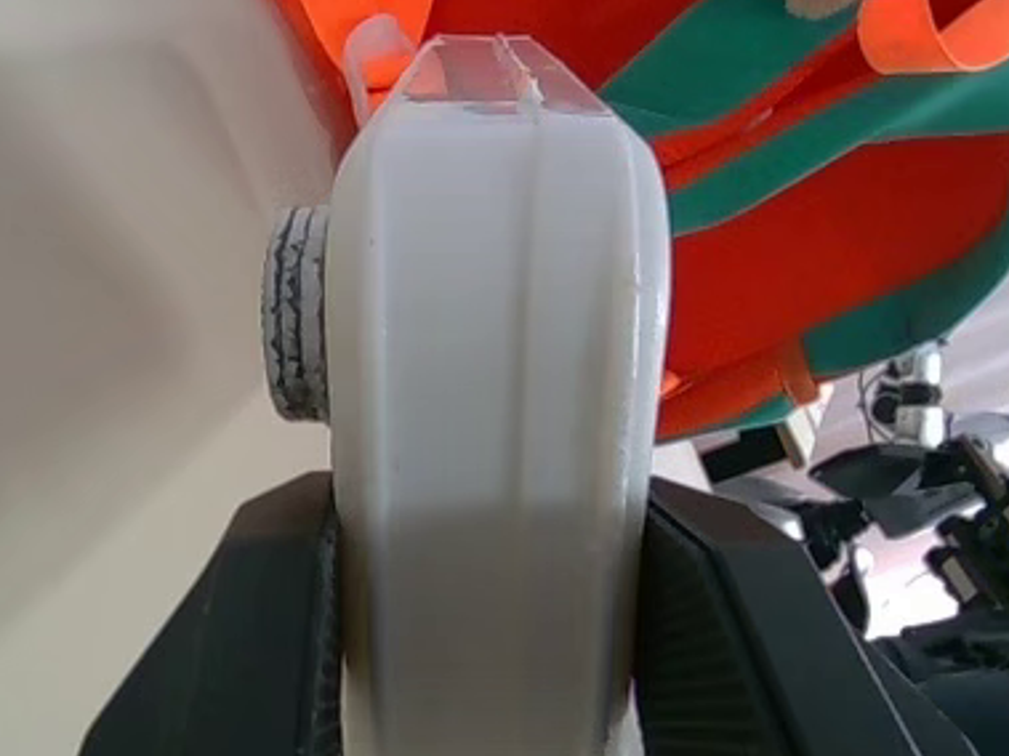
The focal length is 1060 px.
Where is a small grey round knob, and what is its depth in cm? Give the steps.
Pixel: (296, 342)
Edges: (294, 209), (297, 419)
Span in the image = √((297 - 294)² + (419 - 209)²) = 210 px
True span ≈ 2.1 cm
Distance from the camera = focal length × true span / span in the image = 1060 × 2.1 / 210 = 10.6 cm
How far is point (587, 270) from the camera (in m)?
0.08
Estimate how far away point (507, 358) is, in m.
0.08
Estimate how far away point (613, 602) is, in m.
0.09
